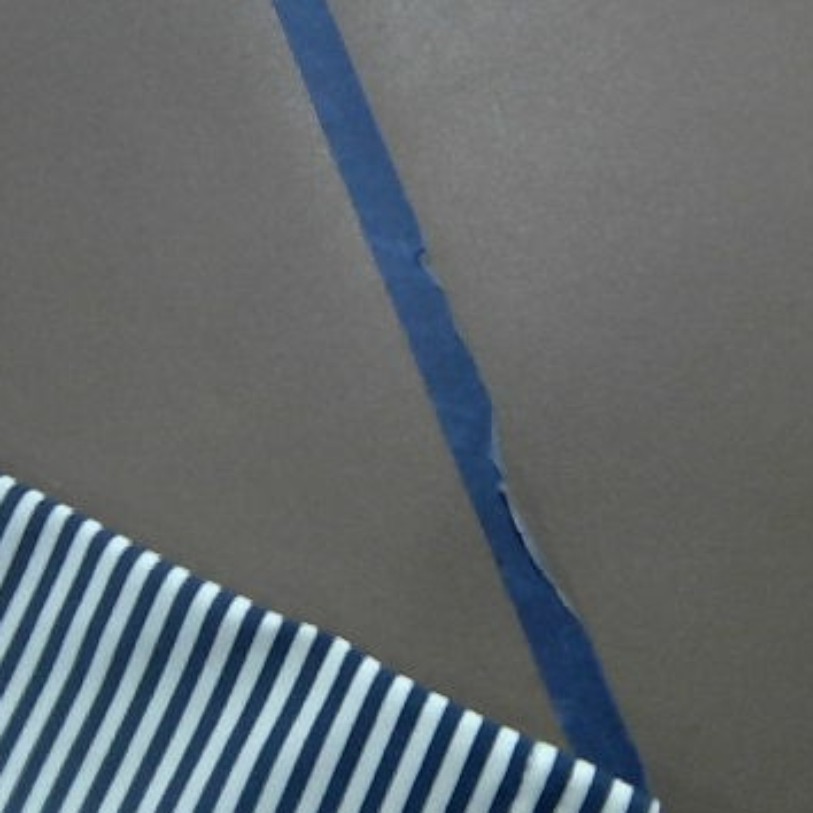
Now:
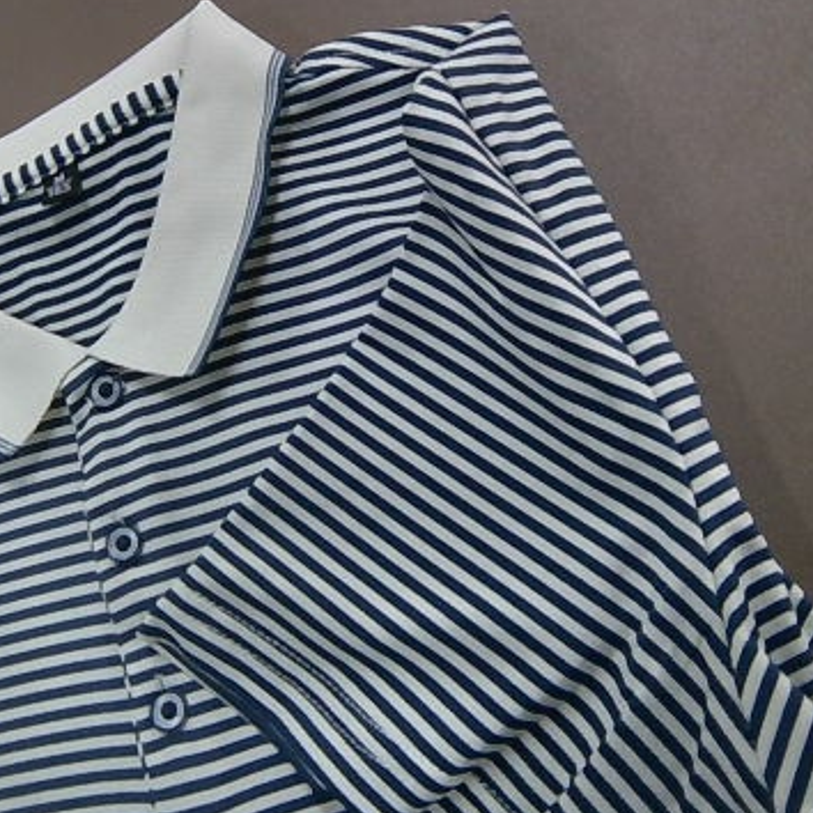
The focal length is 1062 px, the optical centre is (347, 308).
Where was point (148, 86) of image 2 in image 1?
out of view
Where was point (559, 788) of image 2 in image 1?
out of view
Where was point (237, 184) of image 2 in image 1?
out of view
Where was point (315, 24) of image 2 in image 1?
out of view
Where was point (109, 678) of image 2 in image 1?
out of view
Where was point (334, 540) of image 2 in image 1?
out of view
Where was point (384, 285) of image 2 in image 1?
out of view
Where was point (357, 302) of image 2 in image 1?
out of view
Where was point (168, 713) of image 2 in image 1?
out of view
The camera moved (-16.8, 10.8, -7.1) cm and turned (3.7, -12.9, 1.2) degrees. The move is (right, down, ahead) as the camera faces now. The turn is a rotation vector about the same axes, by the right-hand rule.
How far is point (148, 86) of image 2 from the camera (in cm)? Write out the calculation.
Match in image 1: out of view, so can't triangulate
Depth by eye: about 35.9 cm
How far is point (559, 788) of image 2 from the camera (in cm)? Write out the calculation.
Match in image 1: out of view, so can't triangulate
Depth by eye: about 26.4 cm
